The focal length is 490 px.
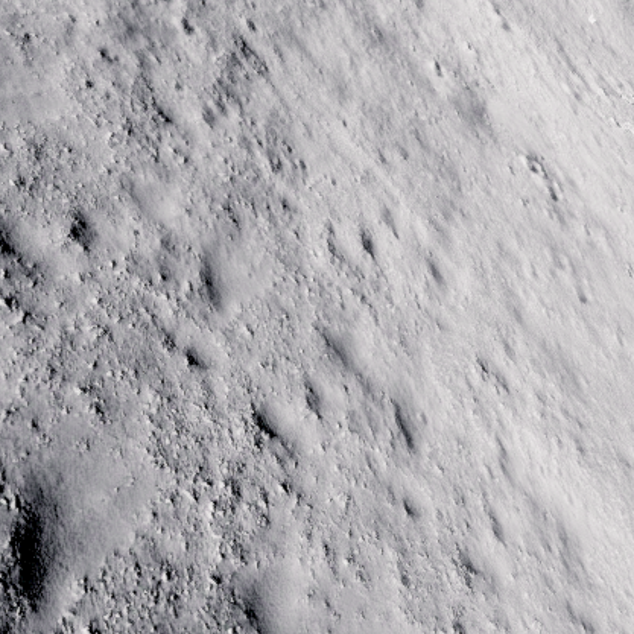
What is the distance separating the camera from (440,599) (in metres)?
7.36

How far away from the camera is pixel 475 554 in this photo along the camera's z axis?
8.16 meters

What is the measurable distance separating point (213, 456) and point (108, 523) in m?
1.46

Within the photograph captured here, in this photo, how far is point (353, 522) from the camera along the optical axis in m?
7.03

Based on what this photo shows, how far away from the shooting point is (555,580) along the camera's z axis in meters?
8.97

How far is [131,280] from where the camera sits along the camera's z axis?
658 centimetres

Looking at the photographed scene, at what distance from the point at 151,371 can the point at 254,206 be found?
401 centimetres

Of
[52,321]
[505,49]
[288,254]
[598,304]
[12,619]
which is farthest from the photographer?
[505,49]

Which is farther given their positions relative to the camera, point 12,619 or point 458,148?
point 458,148

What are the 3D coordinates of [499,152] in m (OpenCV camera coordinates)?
(5.90, -5.36, 15.99)

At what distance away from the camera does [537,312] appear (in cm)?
1278

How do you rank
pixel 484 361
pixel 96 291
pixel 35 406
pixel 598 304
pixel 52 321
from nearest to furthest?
pixel 35 406, pixel 52 321, pixel 96 291, pixel 484 361, pixel 598 304

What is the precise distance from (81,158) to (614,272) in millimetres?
15561

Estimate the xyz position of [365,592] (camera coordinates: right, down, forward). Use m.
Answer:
(0.63, 3.66, 6.64)

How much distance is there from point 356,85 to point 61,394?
461 inches

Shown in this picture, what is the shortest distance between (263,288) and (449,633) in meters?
5.78

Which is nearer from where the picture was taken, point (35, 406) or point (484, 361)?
point (35, 406)

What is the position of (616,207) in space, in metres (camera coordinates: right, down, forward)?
(10.95, -4.05, 18.30)

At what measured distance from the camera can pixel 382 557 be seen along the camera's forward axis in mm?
7061

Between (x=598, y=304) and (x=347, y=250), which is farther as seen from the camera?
(x=598, y=304)

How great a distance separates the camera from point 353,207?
10.8 m

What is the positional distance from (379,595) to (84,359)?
497cm

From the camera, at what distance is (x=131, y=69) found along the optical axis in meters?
8.56
